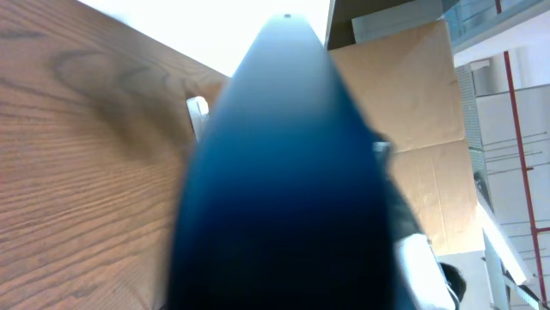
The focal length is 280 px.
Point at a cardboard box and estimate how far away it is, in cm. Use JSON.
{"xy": [396, 69], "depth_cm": 95.5}
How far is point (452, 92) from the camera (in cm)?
93.1
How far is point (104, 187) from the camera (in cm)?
34.8
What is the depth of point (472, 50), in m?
2.46
